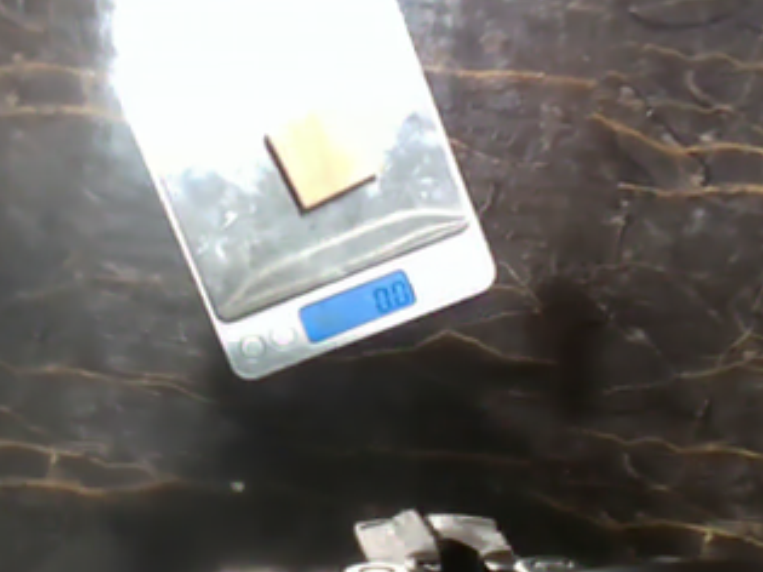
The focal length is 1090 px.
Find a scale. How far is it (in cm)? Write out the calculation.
Pixel: (272, 88)
Edge pixels: (140, 146), (411, 42)
Size in pixels = sqrt((411 - 140)^2 + (146 - 42)^2) = 290 px
Real size ≈ 10.7 cm
Distance from the camera = focal length * real size / size in pixels = 1090 * 10.7 / 290 = 40.2 cm
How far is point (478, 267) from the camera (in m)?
0.408
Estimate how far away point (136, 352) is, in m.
0.423
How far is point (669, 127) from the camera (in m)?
0.409
